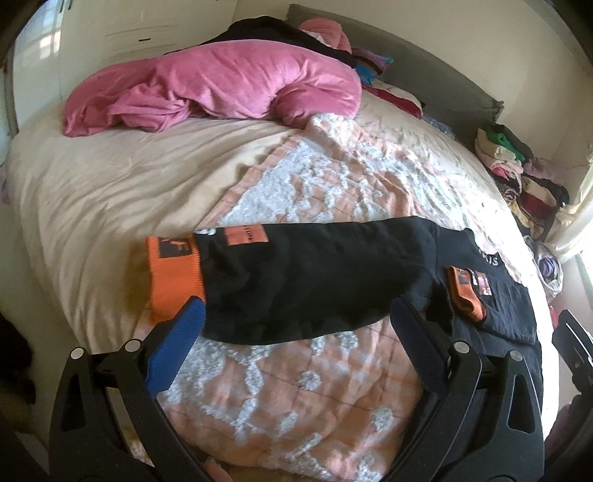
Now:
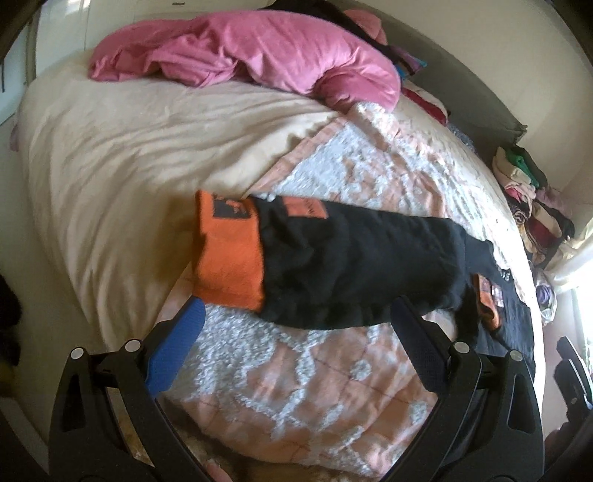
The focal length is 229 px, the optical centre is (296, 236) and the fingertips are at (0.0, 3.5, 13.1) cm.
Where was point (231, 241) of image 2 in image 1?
[174, 276]
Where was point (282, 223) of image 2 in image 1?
[220, 253]
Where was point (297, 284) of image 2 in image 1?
[235, 306]
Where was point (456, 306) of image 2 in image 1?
[420, 308]
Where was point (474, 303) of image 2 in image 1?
[445, 299]
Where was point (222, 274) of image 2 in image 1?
[169, 304]
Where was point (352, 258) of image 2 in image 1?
[291, 276]
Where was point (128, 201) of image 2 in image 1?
[101, 249]
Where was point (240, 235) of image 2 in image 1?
[182, 270]
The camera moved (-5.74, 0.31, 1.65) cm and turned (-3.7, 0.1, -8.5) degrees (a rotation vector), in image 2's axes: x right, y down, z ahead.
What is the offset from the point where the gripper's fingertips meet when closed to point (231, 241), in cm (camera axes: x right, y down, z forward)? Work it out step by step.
Same point in image 1: (174, 276)
Lens distortion: too large to triangulate
Estimated depth: about 14.6 cm
Right of the camera: about -4.3 cm
Down from the camera: about 0.3 cm
Offset = (right, down, depth) - fingertips = (-4.3, 0.3, 14.6) - (0.0, 3.5, 13.1) = (-4.3, -3.2, 1.5) cm
Would closing now pinch that exact spot? no
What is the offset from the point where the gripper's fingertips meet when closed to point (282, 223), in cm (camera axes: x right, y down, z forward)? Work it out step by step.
Same point in image 1: (220, 253)
Lens distortion: small
Without the rotation = (220, 253) rotated by (3.7, -0.1, 8.5) degrees = (219, 227)
Parallax in x = 219 - 282 = -63 px
Pixels from centre = 219 - 296 = -77 px
Depth = (focal length * move right - pixels from centre * move ahead) / parallax = (229 * (-5.74) - (-77) * 1.65) / (-63) = (-1314.46 - (-127.05)) / (-63) = -1187.41 / (-63) = 18.8 cm
Right of the camera = (x - centre x) * depth / focal length = (282 - 296) * 18.8 / 229 = -1.1 cm
Down from the camera = (y - centre y) * depth / focal length = (223 - 236) * 18.8 / 229 = -1.1 cm
Offset = (right, down, depth) - fingertips = (-1.1, -1.1, 18.8) - (0.0, 3.5, 13.1) = (-1.1, -4.6, 5.7) cm
Would closing now pinch that exact spot? no
